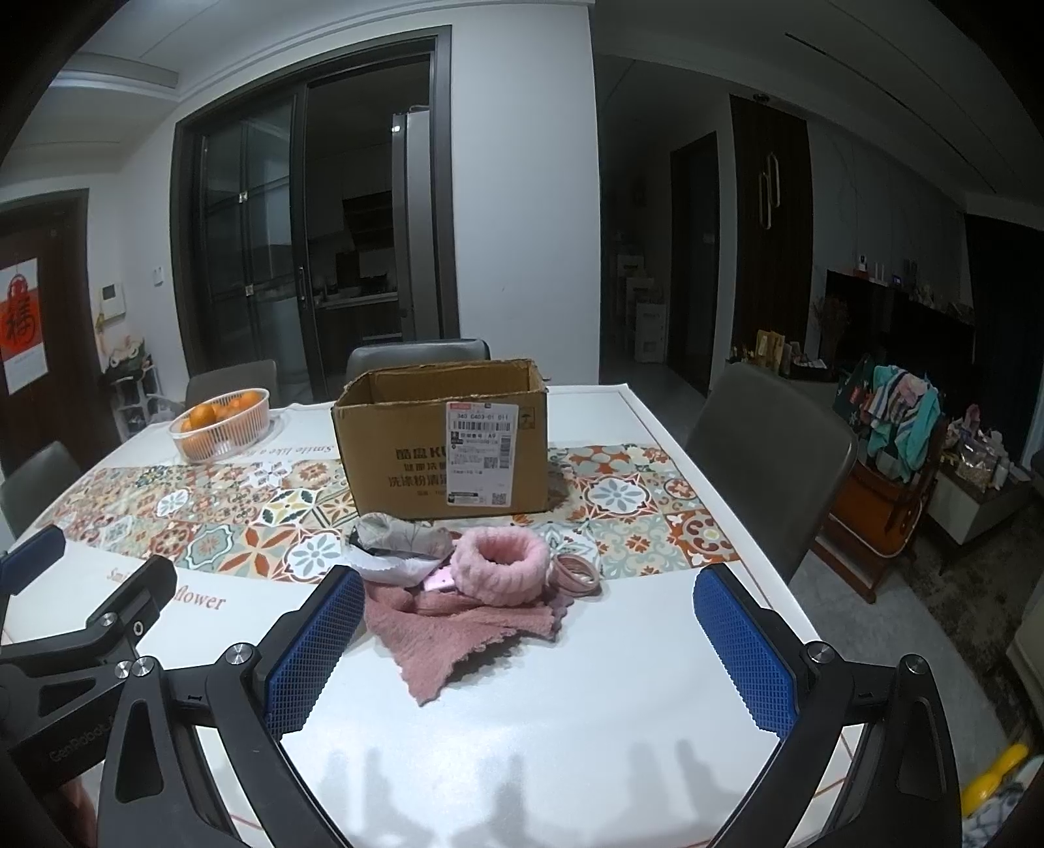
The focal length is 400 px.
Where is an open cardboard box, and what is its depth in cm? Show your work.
Pixel: (444, 444)
Edge pixels: (337, 445), (547, 433)
Size in pixels = sqrt((547 - 337)**2 + (445 - 433)**2) = 210 px
Real size ~ 22.9 cm
Distance = focal length * real size / size in pixels = 400 * 22.9 / 210 = 43.6 cm
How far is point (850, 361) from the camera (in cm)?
226.4
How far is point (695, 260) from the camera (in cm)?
284.4
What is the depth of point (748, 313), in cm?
227.9
